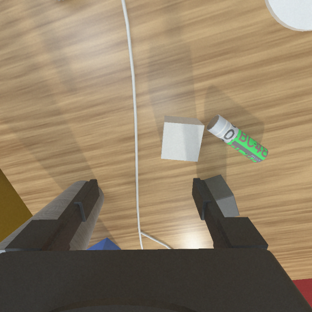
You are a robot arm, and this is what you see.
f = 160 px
**Please check if the fingers are aligned to the block @ (x=181, y=138) within 1 in. (yes/no)**
no

**need the TCP aimed at the battery, camera frame up or down?**
up

**Sideways distance, fingertips to the battery (inches)? Number only. Positive means right.**
3.5

**Is the gripper going to be short of the battery even after moving 2 in in the direction it points? (yes/no)**
no

**How much does the wrist need to advance for the fingertips to be even with the block @ (x=181, y=138) (inches)? Number only.**
0.4

